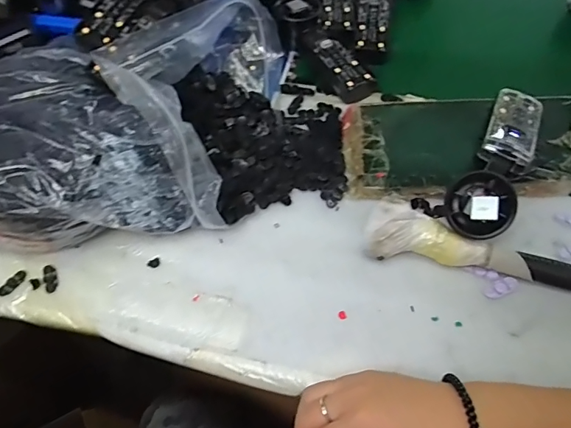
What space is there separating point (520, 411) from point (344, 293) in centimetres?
16.6

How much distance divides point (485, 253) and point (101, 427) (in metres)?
0.729

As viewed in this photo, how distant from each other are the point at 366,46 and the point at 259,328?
37.1 cm

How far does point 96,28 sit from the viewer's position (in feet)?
1.608

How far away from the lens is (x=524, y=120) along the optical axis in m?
0.410

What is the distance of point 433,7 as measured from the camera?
75.4 centimetres

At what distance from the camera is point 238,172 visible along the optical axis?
18.64 inches

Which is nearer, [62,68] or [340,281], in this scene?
[340,281]

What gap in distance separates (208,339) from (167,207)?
5.11 inches

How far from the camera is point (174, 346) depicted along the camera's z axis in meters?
0.395

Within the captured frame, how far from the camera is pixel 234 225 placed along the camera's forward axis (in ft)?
1.467

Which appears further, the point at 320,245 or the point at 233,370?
the point at 320,245

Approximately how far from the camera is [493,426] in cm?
29.4

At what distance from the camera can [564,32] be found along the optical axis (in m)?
0.613

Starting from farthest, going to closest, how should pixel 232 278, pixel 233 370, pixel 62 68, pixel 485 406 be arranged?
pixel 62 68 → pixel 232 278 → pixel 233 370 → pixel 485 406

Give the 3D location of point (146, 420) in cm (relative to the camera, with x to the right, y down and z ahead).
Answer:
(-20.7, 30.9, 66.6)

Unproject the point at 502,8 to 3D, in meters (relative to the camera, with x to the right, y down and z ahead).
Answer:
(0.329, -0.310, 0.676)

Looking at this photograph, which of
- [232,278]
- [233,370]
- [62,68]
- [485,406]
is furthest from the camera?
[62,68]

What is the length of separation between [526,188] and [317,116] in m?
0.234

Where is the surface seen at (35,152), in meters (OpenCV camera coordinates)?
(-0.221, -0.054, 0.406)

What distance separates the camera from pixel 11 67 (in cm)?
48.5

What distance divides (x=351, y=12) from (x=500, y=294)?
404 mm

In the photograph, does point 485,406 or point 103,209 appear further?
point 103,209
